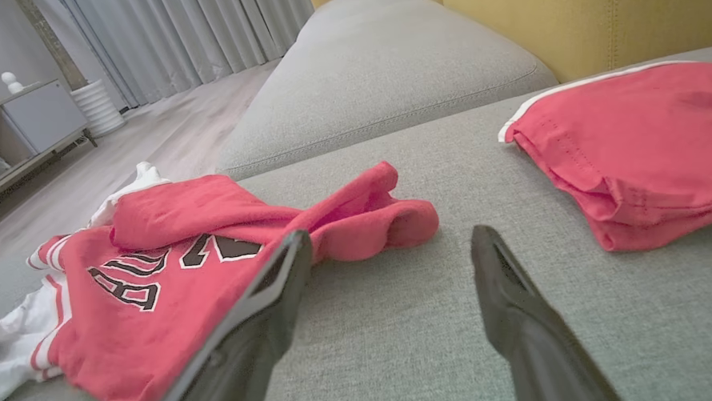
**Would you say point (x=41, y=314) is behind point (x=210, y=10), depth-wise, from the camera's view?**
nope

**Estimate the distance from the camera to point (x=232, y=66). Answer in feet.**
11.9

**Guess how far point (x=365, y=294) is from the lens. Answer in feet.**
0.7

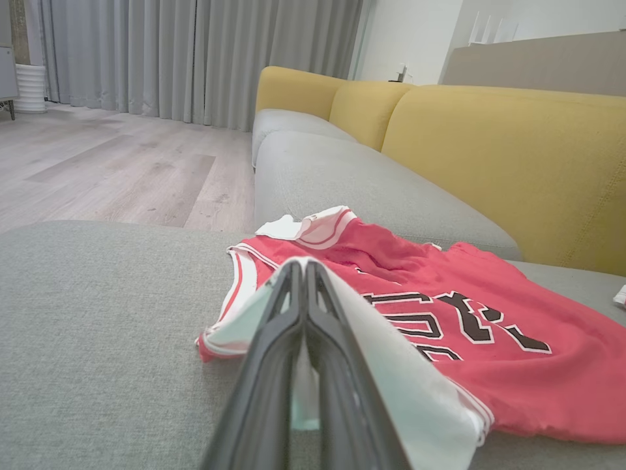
**Would you say the garment at (x=537, y=366) is behind the yellow backrest at (x=537, y=163), depth-wise, from the camera's view?**
nope

**Estimate the distance from the camera to point (x=226, y=269). Answer in feet.**
1.0

**Guess how far point (x=139, y=423) is from the lens. Answer in feet.**
0.5

